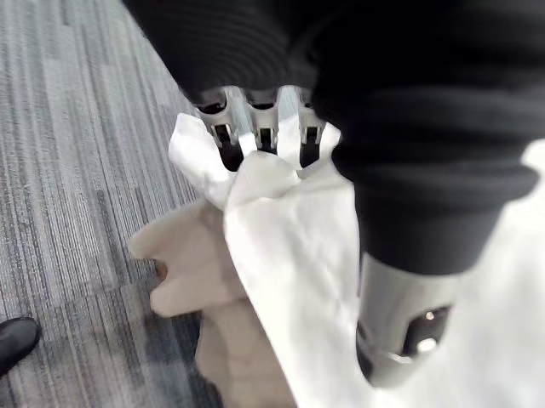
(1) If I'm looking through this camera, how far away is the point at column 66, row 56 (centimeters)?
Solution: 57.9
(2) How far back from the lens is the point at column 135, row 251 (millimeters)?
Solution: 481
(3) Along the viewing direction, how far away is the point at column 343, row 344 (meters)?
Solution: 0.146
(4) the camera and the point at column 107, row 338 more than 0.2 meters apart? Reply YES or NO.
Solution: YES.
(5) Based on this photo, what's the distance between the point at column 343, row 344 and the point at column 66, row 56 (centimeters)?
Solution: 79.5
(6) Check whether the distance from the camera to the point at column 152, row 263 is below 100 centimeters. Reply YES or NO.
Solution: YES.
